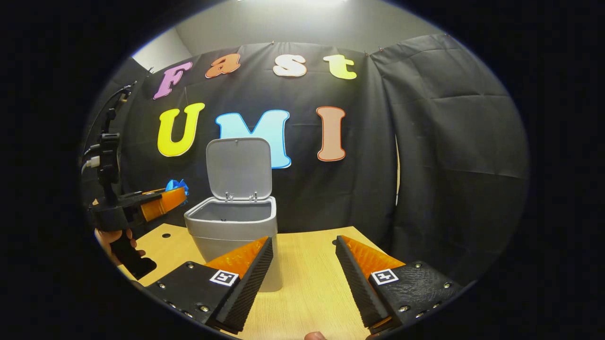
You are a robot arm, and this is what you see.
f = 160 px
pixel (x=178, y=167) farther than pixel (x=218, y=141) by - 0.192 m
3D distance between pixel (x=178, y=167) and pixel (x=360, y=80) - 1.121 m
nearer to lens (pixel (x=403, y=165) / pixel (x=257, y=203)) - pixel (x=257, y=203)
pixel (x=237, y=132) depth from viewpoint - 0.583 m
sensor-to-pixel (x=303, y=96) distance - 0.639 m
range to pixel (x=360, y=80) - 0.674 m
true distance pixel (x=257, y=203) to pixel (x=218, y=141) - 0.232 m
